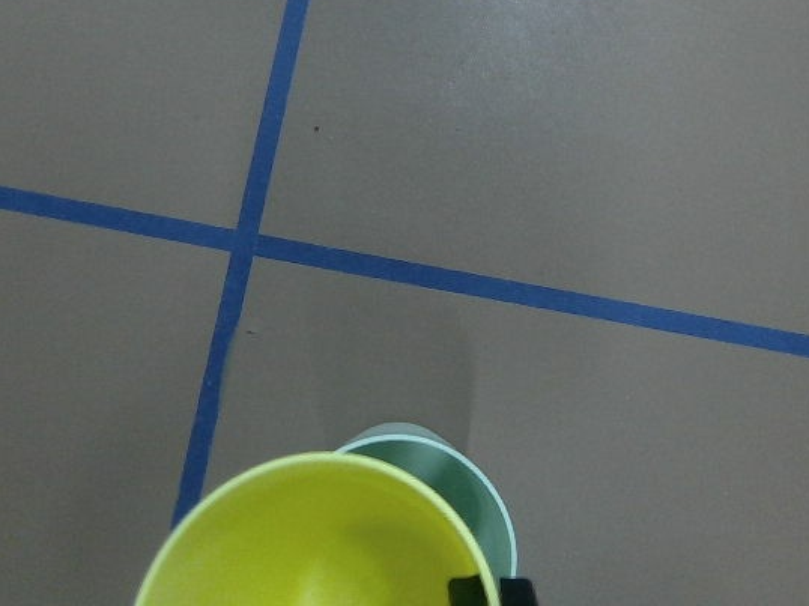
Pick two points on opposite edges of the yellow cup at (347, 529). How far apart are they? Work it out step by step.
Real size ≈ 6.4 cm
Edges: (176, 529), (466, 529)
Size in the image = 466 - 176 = 290 px
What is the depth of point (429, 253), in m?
0.314
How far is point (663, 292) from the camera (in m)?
0.319
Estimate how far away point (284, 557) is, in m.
0.171
